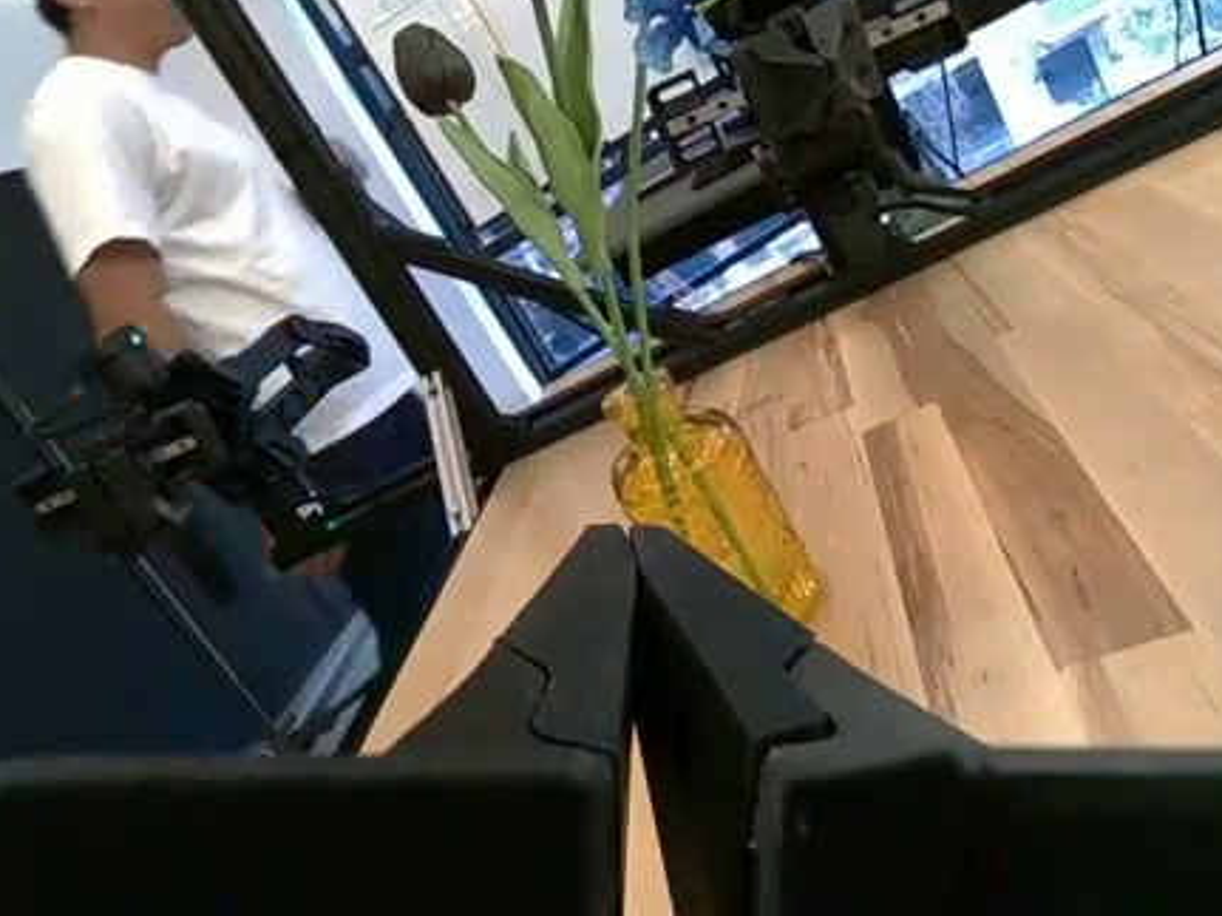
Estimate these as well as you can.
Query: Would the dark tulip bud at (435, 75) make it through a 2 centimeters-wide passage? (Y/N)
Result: N
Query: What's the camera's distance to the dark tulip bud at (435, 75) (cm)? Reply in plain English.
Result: Somewhere near 43.5 centimeters.
